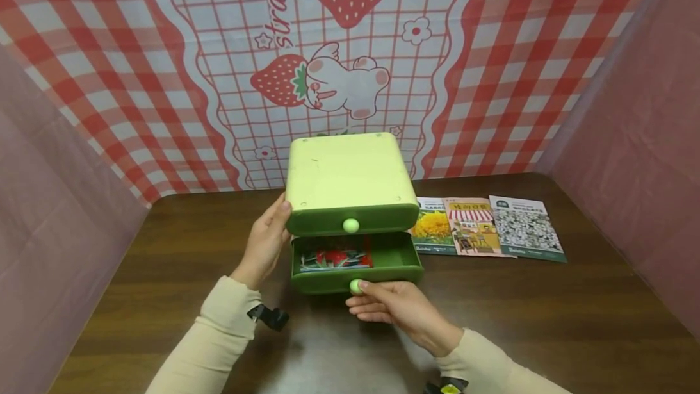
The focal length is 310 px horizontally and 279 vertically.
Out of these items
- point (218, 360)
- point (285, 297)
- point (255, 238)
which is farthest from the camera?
point (285, 297)

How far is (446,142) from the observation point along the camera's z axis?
71.3 cm

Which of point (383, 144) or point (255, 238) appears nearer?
point (255, 238)

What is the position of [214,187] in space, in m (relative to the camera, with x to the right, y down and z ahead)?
(-0.348, -0.027, 0.770)

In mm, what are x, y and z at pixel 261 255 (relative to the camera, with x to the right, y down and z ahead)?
(-123, 91, 423)

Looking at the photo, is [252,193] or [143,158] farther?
[252,193]

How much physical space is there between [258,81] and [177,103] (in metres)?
0.165

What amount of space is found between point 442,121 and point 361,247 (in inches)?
13.26

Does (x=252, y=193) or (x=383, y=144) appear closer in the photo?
(x=383, y=144)

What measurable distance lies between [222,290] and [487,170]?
0.686m

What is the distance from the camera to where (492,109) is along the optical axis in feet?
2.163

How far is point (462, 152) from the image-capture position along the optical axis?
74.5 cm

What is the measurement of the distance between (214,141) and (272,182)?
0.187 metres

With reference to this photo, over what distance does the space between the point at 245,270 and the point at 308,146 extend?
0.834ft

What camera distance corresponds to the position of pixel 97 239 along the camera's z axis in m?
0.570

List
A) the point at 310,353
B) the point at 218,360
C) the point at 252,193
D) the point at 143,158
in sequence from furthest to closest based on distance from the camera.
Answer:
the point at 252,193, the point at 143,158, the point at 310,353, the point at 218,360

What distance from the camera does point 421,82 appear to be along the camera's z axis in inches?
23.07

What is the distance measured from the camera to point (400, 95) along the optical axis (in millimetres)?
609

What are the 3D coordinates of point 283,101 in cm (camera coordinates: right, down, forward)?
(-12.5, -20.0, 57.5)

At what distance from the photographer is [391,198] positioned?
45.6 centimetres

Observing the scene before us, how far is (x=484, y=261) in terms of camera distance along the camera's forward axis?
63.2 cm

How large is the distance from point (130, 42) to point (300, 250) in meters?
0.465

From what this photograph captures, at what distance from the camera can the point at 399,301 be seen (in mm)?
422
